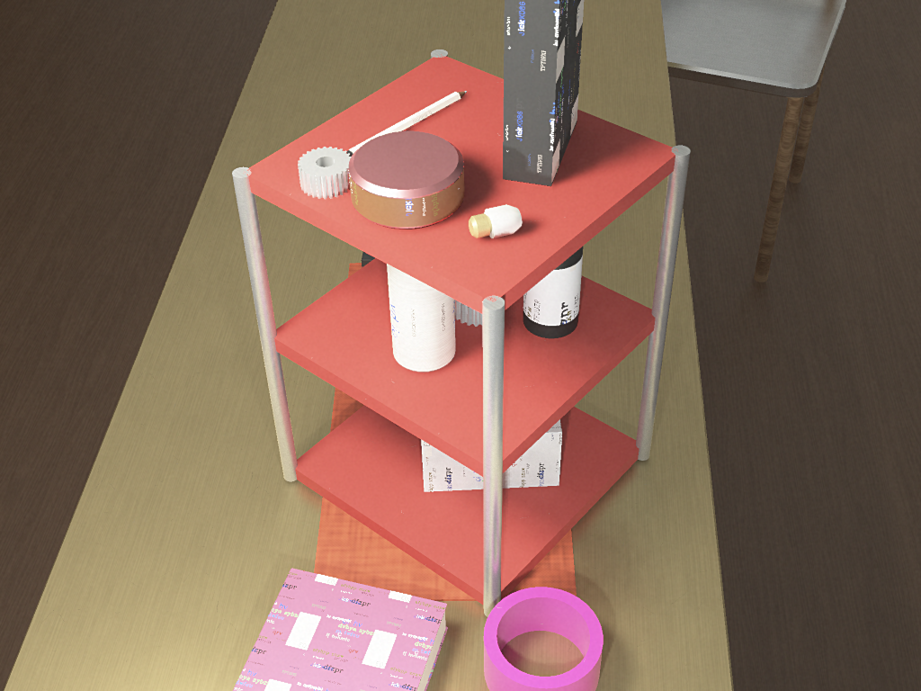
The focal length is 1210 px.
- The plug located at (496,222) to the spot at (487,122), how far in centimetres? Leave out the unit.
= 16.0
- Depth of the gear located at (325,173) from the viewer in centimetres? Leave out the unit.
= 90.1
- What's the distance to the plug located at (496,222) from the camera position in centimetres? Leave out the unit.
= 85.6
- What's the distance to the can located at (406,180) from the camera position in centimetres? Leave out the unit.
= 86.6
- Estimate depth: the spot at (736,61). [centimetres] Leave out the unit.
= 224.9
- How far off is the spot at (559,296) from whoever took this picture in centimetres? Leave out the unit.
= 101.1
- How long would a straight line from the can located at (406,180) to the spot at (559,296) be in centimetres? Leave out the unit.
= 20.5
